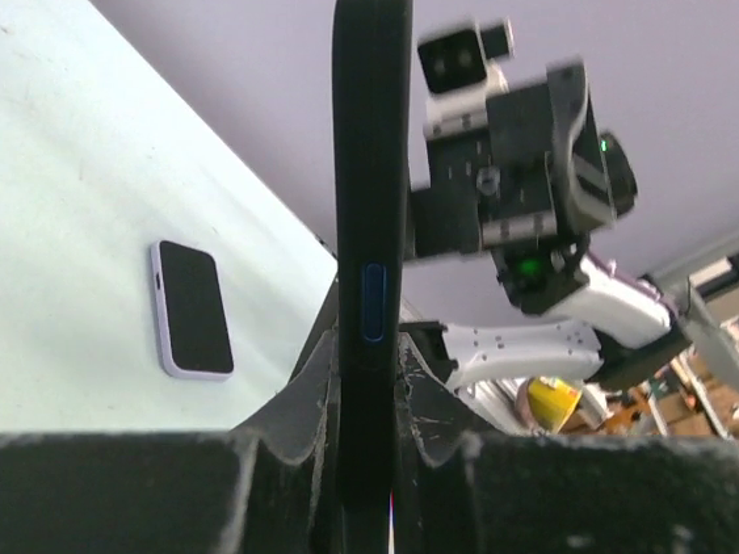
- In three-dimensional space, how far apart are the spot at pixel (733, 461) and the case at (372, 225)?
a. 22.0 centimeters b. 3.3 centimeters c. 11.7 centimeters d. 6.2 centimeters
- d.
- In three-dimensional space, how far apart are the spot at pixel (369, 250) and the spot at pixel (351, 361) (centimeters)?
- 2.3 centimeters.
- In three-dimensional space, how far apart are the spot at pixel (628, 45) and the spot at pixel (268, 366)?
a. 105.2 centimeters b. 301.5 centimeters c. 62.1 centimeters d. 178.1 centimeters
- c.
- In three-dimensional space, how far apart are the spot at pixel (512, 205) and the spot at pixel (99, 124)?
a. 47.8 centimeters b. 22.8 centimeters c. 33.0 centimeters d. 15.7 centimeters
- a.
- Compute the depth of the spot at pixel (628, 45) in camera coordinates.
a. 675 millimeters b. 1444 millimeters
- a.
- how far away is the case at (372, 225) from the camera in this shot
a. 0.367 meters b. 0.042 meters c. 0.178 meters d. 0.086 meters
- d.
